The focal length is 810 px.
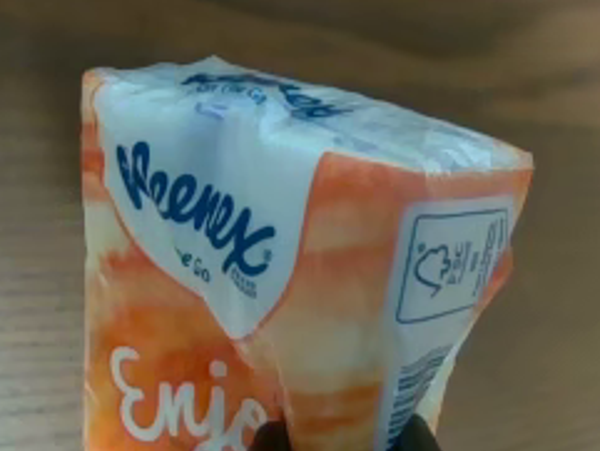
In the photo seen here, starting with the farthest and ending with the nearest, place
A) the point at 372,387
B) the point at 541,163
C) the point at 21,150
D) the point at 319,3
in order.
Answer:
the point at 541,163 > the point at 319,3 > the point at 21,150 > the point at 372,387

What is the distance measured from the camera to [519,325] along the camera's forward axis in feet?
0.85

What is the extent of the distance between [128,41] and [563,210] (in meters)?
0.15

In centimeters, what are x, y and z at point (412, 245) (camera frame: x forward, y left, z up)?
(7.8, -1.1, -0.2)

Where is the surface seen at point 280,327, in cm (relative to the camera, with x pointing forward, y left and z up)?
(8.5, 0.2, -1.1)

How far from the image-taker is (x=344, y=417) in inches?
3.24

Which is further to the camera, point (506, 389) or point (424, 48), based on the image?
point (506, 389)

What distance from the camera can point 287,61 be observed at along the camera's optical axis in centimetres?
20.4

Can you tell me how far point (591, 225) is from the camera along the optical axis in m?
0.27

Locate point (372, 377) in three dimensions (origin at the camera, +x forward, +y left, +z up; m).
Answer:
(0.082, -0.007, -0.015)

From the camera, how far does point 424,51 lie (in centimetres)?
22.5

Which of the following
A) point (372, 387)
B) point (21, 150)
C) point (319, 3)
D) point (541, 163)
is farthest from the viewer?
point (541, 163)

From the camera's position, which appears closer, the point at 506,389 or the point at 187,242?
the point at 187,242

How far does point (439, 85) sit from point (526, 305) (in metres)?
0.08

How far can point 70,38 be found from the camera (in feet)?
0.58

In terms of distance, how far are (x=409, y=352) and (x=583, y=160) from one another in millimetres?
203

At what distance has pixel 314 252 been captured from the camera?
0.266ft

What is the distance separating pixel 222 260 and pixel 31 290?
0.10m

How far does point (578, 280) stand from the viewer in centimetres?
27.0

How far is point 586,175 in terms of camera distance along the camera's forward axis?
265 mm

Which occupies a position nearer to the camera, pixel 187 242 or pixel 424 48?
pixel 187 242

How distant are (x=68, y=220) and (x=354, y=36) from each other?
0.09m

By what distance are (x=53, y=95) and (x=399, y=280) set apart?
0.396 ft
